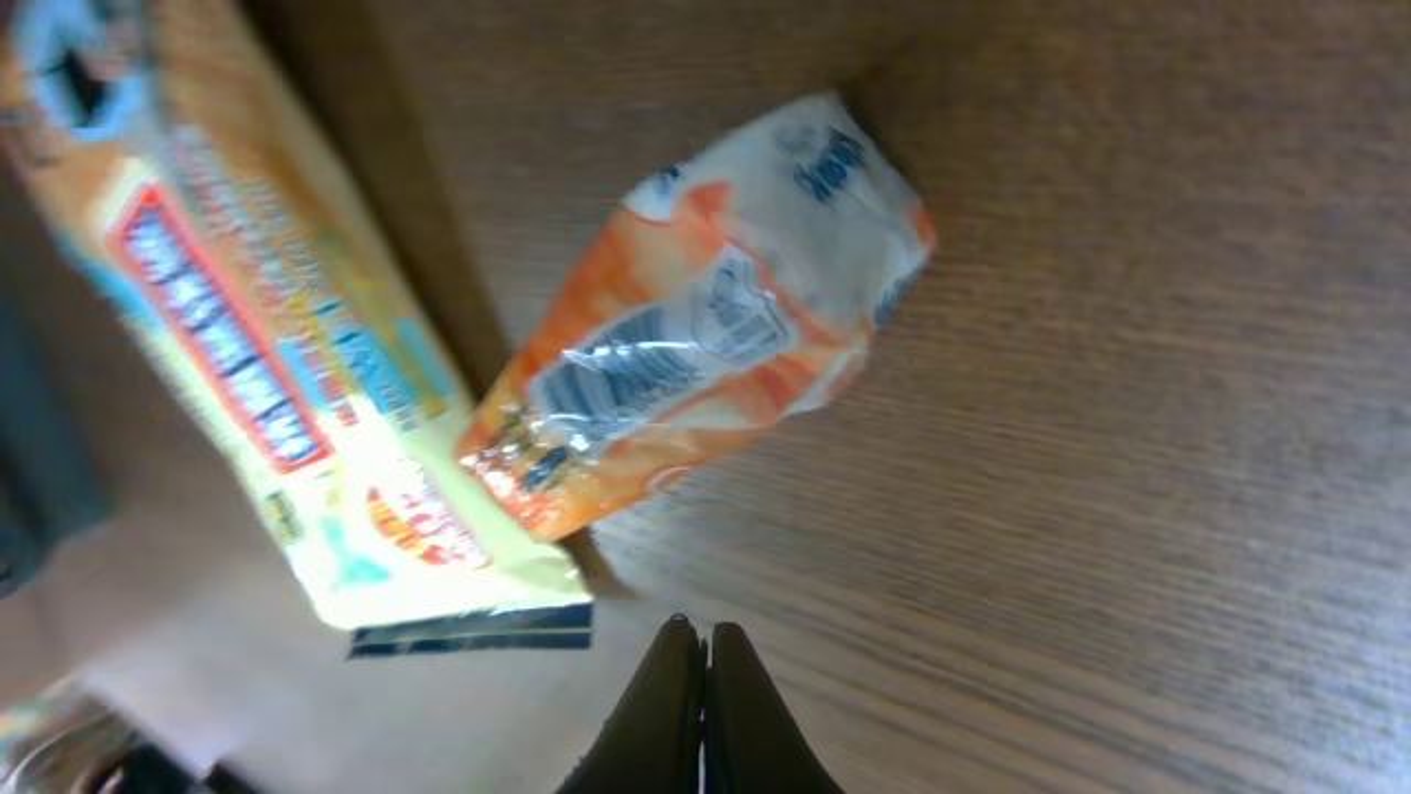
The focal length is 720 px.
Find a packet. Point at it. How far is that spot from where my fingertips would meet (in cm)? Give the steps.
Where the fingertips would meet: pixel (697, 658), depth ≈ 9.5 cm
Packet: pixel (746, 267), depth ≈ 8.5 cm
Ahead = object depth − fingertip depth = 8.5 − 9.5 = -1.0 cm
Right of the fingertips ≈ 0.6 cm
Down from the fingertips ≈ -5.0 cm
Distance = √(ahead² + right² + down²) = √((-1.0)² + 0.6² + (-5.0)²) = 5.1 cm
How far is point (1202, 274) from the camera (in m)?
0.10
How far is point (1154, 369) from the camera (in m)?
0.11
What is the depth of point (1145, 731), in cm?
13.4
